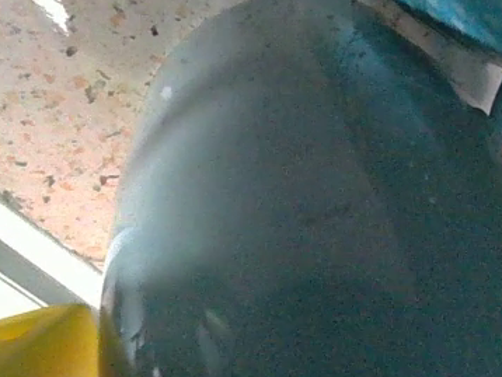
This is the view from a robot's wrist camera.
To spot the grey mug at (335, 222) near the end of an edge-to-edge sweep of the photo, should the sweep begin at the left or right edge? Answer in JSON.
Answer: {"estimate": "left"}
Which direction, right or left, would you tug the grey mug at (335, 222) to get it nearer the middle of the image? Answer in JSON.
Answer: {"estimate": "left"}
